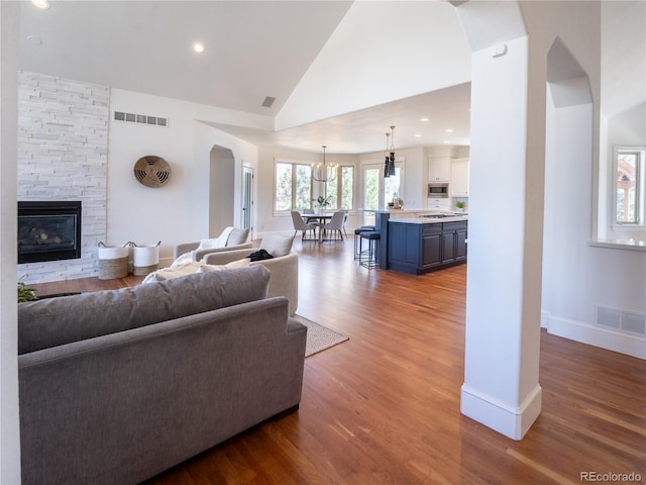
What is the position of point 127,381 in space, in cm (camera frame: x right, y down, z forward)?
(-76, 54, 130)

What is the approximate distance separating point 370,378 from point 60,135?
215 inches

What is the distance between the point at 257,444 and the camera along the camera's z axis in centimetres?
171

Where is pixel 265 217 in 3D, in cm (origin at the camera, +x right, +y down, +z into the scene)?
(-172, -75, 1015)

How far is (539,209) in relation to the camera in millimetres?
1854

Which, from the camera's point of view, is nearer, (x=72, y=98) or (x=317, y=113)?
(x=72, y=98)

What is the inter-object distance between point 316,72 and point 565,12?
14.8 ft

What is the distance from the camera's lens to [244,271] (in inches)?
72.2

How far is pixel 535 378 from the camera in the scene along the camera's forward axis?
1.93 metres

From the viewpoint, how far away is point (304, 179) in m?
11.0

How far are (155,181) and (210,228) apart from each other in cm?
199

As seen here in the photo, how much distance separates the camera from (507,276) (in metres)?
1.78

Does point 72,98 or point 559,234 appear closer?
point 559,234

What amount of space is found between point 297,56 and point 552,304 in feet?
17.2

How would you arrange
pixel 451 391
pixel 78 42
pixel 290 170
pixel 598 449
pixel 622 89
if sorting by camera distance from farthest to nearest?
pixel 290 170, pixel 622 89, pixel 78 42, pixel 451 391, pixel 598 449

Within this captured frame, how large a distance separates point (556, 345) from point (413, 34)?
4130mm

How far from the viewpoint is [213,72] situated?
5.52 meters

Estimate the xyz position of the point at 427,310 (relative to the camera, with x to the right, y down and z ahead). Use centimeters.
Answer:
(119, 77, 381)

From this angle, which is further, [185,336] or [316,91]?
[316,91]

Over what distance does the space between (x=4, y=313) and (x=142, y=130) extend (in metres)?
5.73

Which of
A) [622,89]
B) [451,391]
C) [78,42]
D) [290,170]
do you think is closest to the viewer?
[451,391]

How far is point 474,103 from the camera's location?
6.25 ft

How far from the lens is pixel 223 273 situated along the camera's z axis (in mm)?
1749
